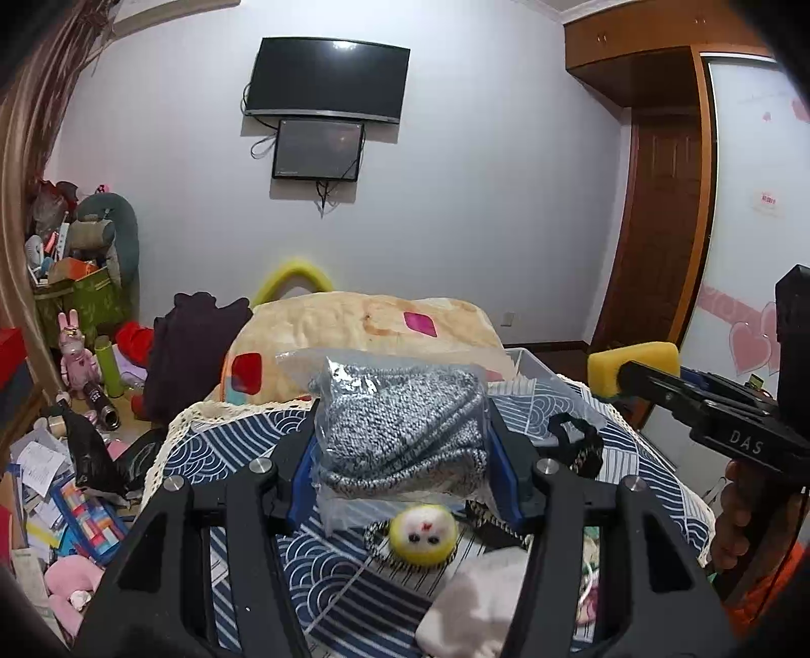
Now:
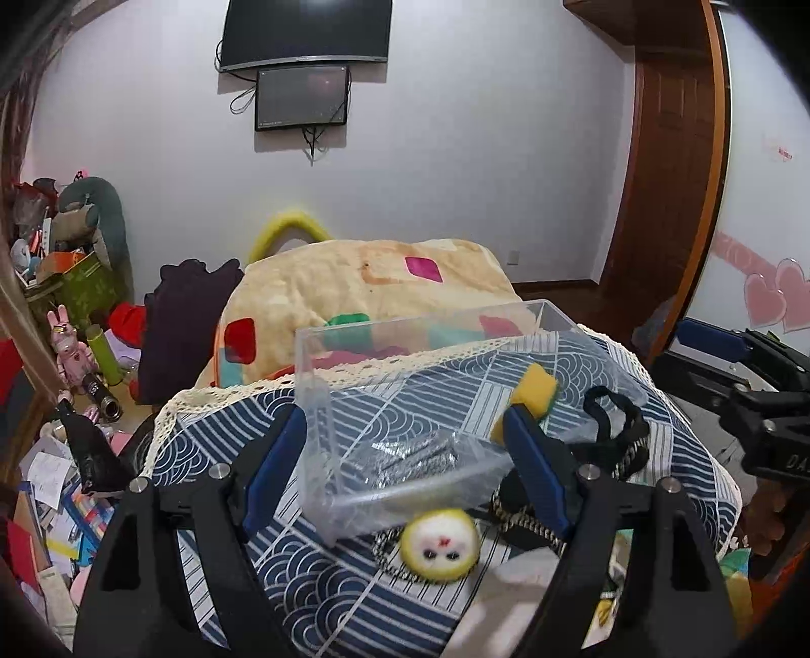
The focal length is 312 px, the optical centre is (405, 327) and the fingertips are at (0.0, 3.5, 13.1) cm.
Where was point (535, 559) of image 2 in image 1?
[506, 555]
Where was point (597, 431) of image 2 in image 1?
[559, 446]
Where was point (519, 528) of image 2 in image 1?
[491, 525]
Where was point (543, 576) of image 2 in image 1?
[514, 569]
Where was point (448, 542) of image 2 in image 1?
[430, 527]
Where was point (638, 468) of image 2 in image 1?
[594, 474]
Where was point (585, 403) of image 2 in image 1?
[549, 425]
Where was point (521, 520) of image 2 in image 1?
[493, 517]
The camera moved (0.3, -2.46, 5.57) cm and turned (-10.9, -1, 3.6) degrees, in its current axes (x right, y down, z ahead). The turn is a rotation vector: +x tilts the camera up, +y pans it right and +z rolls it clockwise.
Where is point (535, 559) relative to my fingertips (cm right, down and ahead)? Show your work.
In image 1: (506, 555)
Lens distortion: too large to triangulate
Depth ≈ 14.6 cm
Right of the camera ≈ 8.3 cm
Down from the camera ≈ 14.9 cm
Offset = (right, down, depth) − fingertips = (8.3, 14.9, 14.6) − (0.0, 3.5, 13.1) = (8.3, 11.4, 1.5) cm
If I closed now, would that point be between the fingertips? no
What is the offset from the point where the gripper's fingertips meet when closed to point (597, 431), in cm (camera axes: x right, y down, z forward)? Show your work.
In image 1: (559, 446)
Lens distortion: large, but it has little effect on this depth
Without the rotation = (559, 446) rotated by (10.9, 1, -3.6) degrees = (563, 373)
Parallax in y = 373 − 431 = -58 px
Pixels from centre = 373 − 327 = 46 px
Depth = (focal length × move down − pixels from centre × move ahead) ÷ parallax = (312 × (-2.46) − 46 × 5.57) ÷ (-58) = (-767.52 − 256.22) ÷ (-58) = -1023.74 ÷ (-58) = 17.7 cm
Right of the camera ≈ 13.3 cm
Down from the camera ≈ 7.1 cm
Offset = (right, down, depth) − fingertips = (13.3, 7.1, 17.7) − (0.0, 3.5, 13.1) = (13.3, 3.6, 4.6) cm
If I closed now, would that point be between the fingertips? no
